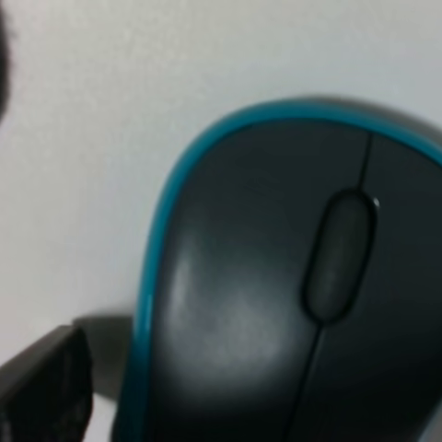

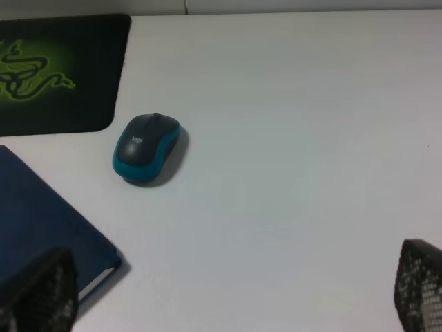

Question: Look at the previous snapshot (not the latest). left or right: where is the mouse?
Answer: right

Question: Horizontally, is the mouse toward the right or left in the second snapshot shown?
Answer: left

